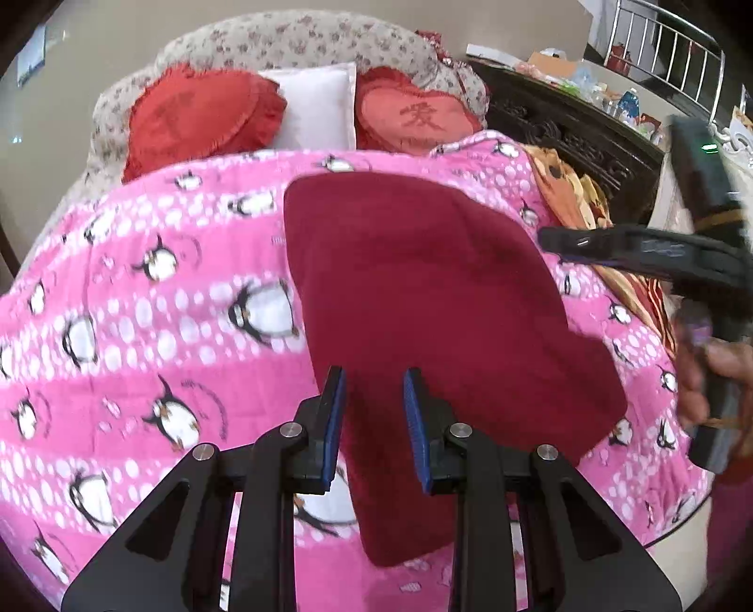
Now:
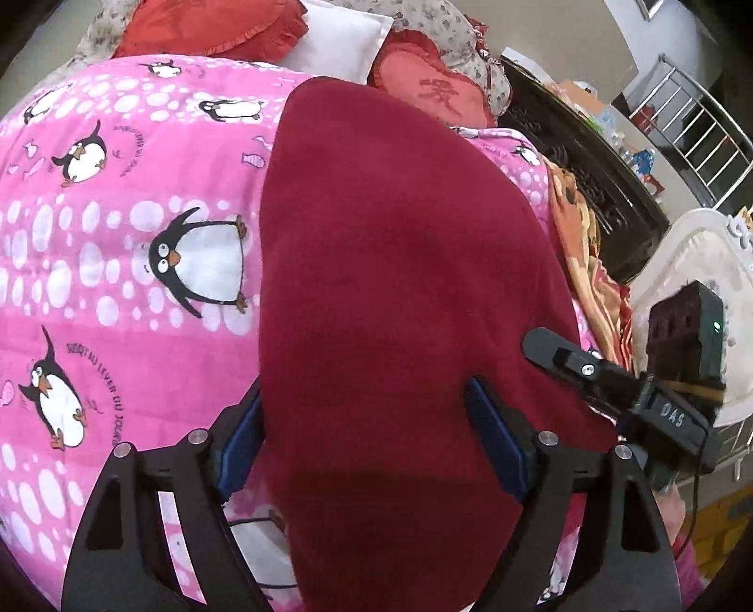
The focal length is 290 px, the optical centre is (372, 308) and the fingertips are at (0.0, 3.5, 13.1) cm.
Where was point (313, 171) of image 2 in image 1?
[314, 241]
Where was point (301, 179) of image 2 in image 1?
[309, 248]
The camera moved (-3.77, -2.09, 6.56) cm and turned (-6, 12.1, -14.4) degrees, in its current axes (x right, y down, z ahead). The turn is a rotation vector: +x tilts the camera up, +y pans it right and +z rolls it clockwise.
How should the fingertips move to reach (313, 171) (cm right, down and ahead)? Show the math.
Same point in image 1: (314, 241)
Lens distortion: too large to triangulate
Estimated depth ~ 11.4 cm
Right of the camera ~ -2.6 cm
Down from the camera ~ -5.9 cm
From the fingertips = (right, down, depth) - fingertips = (-2.6, -5.9, 11.4) - (0.0, 3.5, 13.1) = (-2.6, -9.4, -1.7) cm
Between the fingers? no
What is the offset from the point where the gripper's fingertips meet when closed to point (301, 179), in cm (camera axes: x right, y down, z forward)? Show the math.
Same point in image 1: (309, 248)
Lens distortion: too large to triangulate
Estimated depth ~ 11.4 cm
Right of the camera ~ -3.1 cm
Down from the camera ~ -5.5 cm
From the fingertips = (right, down, depth) - fingertips = (-3.1, -5.5, 11.4) - (0.0, 3.5, 13.1) = (-3.1, -9.0, -1.7) cm
Between the fingers? no
